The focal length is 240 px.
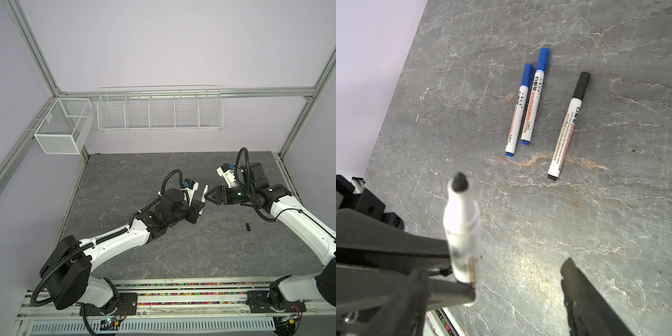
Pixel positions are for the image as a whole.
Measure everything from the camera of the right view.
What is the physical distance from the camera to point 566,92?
12.71 inches

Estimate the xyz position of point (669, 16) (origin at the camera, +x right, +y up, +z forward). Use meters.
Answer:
(0.187, 0.160, 0.259)

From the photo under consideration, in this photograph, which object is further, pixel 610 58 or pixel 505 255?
pixel 505 255

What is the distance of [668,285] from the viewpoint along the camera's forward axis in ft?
0.782

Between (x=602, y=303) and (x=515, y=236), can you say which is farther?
(x=515, y=236)

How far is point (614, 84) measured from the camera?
0.287 metres

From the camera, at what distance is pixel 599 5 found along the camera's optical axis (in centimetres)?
31.0

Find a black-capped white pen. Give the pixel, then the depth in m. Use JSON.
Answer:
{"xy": [569, 126], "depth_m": 0.302}

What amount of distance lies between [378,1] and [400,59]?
5.47 inches

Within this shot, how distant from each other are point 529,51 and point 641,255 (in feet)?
0.994

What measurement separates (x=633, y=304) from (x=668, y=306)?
1.15 inches

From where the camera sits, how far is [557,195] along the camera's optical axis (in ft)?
1.030

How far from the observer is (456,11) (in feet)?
1.685

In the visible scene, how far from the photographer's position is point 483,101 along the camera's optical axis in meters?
0.418

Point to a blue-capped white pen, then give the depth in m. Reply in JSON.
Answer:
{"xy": [534, 96], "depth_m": 0.339}

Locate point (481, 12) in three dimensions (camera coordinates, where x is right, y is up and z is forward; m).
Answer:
(-0.047, 0.301, 0.459)

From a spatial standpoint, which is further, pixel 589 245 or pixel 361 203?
pixel 589 245

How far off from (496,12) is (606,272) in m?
0.437

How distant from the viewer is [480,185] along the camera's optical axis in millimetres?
397
